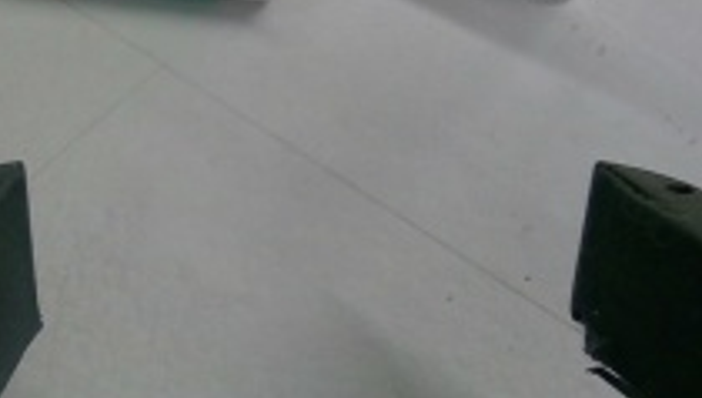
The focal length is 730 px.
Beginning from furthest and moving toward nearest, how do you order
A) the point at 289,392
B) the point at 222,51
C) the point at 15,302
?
the point at 222,51
the point at 289,392
the point at 15,302

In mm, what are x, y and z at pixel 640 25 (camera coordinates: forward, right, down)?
(195, 72, -44)

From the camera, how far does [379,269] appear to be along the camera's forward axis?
0.152 metres

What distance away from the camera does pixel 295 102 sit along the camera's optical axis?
0.568ft

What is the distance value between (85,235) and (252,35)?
0.068 meters

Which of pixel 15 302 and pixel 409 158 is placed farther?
pixel 409 158

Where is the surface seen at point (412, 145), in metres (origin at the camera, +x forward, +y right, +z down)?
(0.169, 0.013, -0.012)

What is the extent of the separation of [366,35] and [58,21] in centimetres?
8.1

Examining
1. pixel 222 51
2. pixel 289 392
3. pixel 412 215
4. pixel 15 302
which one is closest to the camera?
pixel 15 302

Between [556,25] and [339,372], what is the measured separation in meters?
0.108

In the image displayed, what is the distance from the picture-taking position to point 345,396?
0.453 ft

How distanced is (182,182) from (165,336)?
0.036 metres

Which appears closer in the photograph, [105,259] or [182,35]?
[105,259]

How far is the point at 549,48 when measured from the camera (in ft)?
0.619

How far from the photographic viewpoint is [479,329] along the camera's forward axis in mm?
148

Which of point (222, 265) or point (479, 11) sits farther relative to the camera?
point (479, 11)

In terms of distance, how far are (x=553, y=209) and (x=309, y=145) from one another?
54mm

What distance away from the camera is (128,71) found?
0.174 metres

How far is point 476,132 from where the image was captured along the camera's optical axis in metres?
0.173

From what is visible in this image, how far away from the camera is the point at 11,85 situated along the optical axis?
0.169m

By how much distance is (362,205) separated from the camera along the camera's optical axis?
0.525 feet

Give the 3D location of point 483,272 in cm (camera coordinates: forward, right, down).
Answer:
(15.4, 2.6, 1.5)
